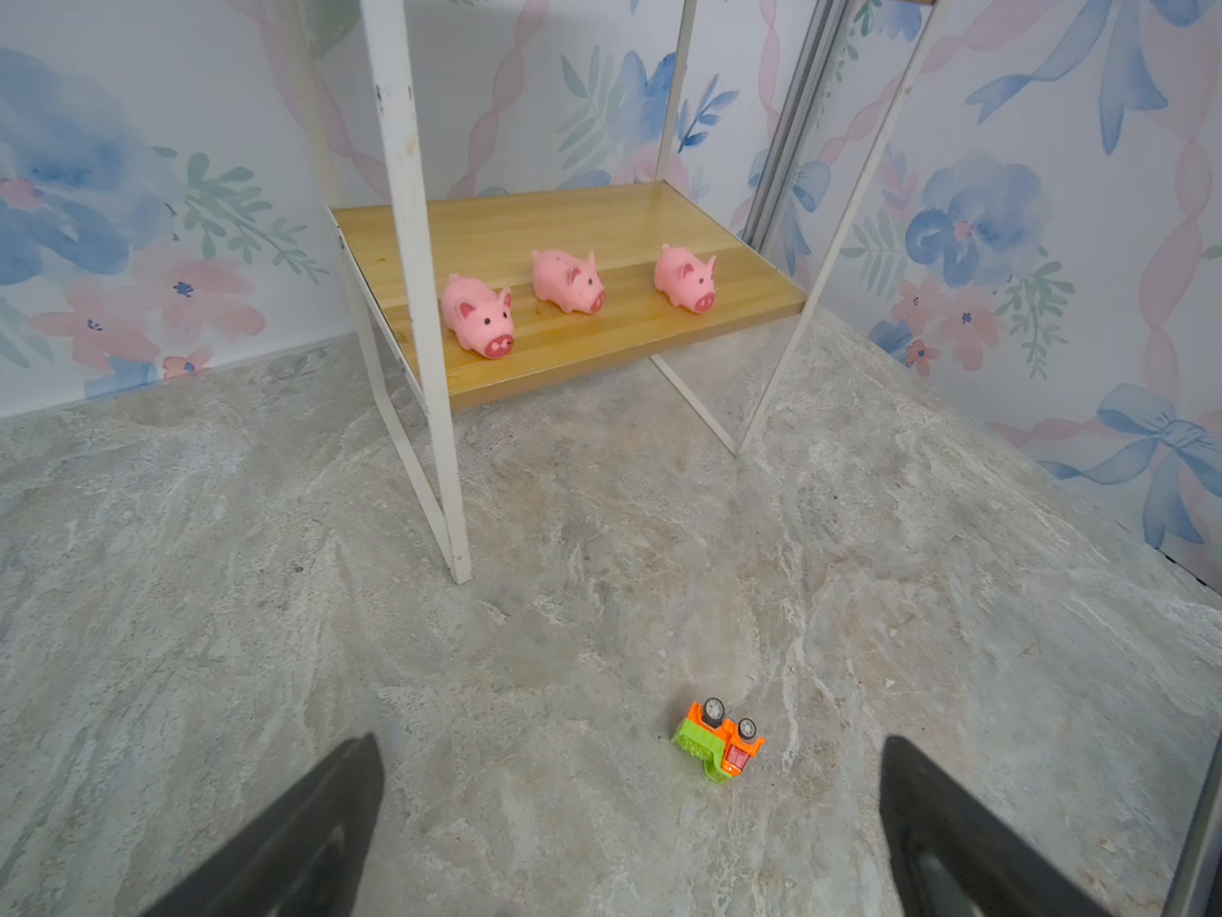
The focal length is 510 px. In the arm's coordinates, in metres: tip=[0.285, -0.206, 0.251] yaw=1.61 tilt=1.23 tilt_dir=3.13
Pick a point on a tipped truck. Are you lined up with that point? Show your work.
Tipped truck: pixel (719, 738)
Going straight down, the gripper lands at: (550, 912)
Offset right in the picture ~ 0.093 m
Offset up in the picture ~ 0.075 m
Picture right, in the arm's axes = (cos(yaw), sin(yaw)) = (cos(1.61), sin(1.61)) = (-0.039, 0.999)
Picture up, in the arm's axes = (-sin(yaw), cos(yaw)) = (-0.999, -0.039)
Move = offset right * picture right + offset up * picture up = 0.093 * (-0.039, 0.999) + 0.075 * (-0.999, -0.039) = (-0.079, 0.090) m
Goal = tip + move = (0.285, -0.206) + (-0.079, 0.090) = (0.206, -0.116) m
Distance to move = sqrt((-0.079)**2 + 0.090**2) = 0.120 m
Lined up (within 0.02 m)? 0.120 >= 0.02, so no
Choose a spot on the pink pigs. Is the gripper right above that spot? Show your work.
Pink pigs: pixel (567, 280)
Going straight down, the gripper lands at: (550, 912)
Offset right in the picture ~ -0.025 m (as if seen from straight overhead; perspective puts the point's pixel right of the landing spot)
Offset up in the picture ~ 0.259 m
Picture right, in the arm's axes = (cos(yaw), sin(yaw)) = (cos(1.61), sin(1.61)) = (-0.039, 0.999)
Picture up, in the arm's axes = (-sin(yaw), cos(yaw)) = (-0.999, -0.039)
Move = offset right * picture right + offset up * picture up = -0.025 * (-0.039, 0.999) + 0.259 * (-0.999, -0.039) = (-0.258, -0.035) m
Goal = tip + move = (0.285, -0.206) + (-0.258, -0.035) = (0.027, -0.241) m
Distance to move = sqrt((-0.258)**2 + (-0.035)**2) = 0.260 m
Lined up (within 0.02 m)? 0.260 >= 0.02, so no
